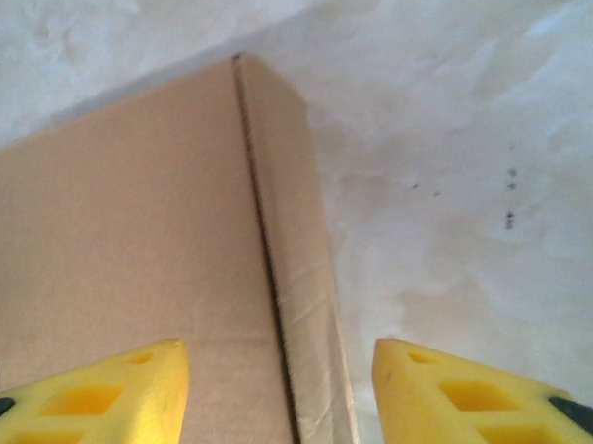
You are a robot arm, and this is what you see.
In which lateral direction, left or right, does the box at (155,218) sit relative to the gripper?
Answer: left
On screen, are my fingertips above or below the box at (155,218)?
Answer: below
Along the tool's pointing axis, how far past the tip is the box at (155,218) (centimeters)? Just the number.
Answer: 4.8
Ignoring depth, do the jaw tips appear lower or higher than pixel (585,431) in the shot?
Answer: higher
